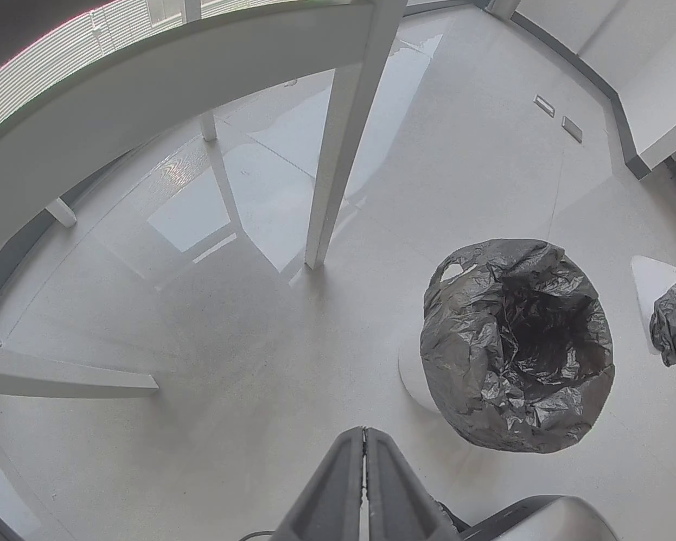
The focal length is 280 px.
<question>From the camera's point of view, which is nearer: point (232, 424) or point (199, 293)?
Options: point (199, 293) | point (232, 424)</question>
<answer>point (232, 424)</answer>
